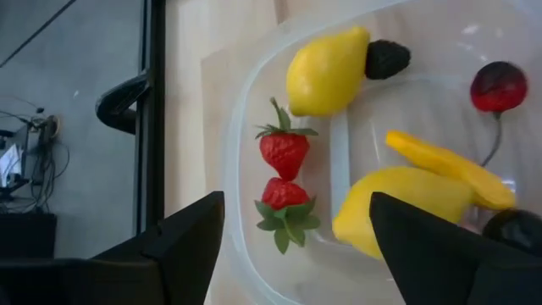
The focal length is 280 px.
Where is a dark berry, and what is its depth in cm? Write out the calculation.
Location: (387, 58)
Opposite edges: (367, 59), (410, 59)
Size in pixels = 410 - 367 = 43 px
Physical size ≈ 2.5 cm
Depth = focal length × physical size / size in pixels = 280 × 2.5 / 43 = 16.3 cm
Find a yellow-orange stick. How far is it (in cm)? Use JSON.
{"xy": [448, 166], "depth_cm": 13.7}
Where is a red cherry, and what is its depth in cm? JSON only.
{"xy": [497, 85], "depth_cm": 12.7}
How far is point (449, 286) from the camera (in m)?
0.07
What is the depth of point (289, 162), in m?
0.17
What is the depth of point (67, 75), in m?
2.04
